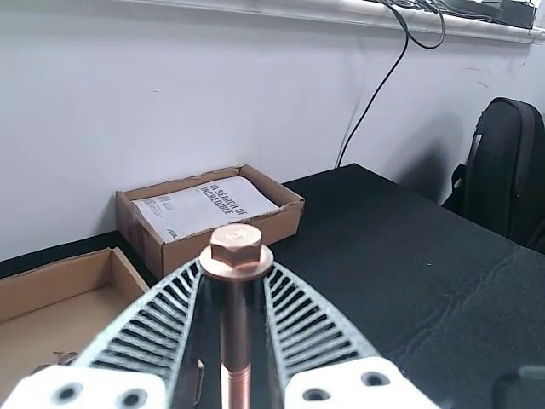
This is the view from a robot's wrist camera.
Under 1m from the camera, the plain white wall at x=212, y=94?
Yep
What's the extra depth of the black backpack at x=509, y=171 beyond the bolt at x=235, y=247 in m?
0.800
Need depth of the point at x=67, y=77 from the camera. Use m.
0.441
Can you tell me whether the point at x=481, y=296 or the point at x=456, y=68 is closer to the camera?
point at x=481, y=296
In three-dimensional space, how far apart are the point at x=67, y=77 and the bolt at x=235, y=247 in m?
0.419
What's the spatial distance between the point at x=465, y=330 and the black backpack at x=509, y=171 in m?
0.575
